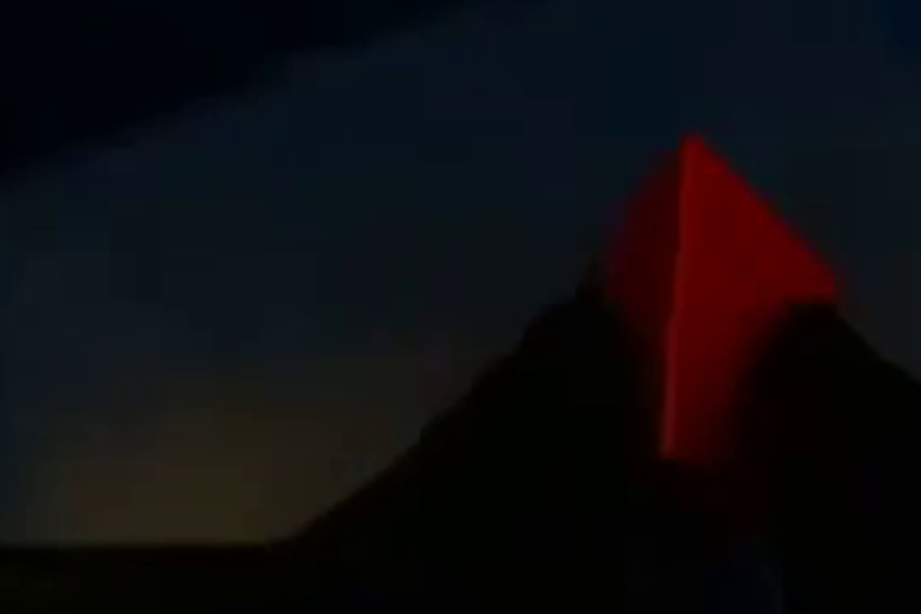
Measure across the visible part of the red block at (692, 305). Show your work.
Real size ~ 1.9 cm
Opposite edges: (612, 250), (759, 351)
Apparent size = sqrt((759 - 612)**2 + (351 - 250)**2) = 178 px
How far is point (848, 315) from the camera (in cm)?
12.4
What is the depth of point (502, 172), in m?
0.130
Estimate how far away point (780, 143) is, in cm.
13.3
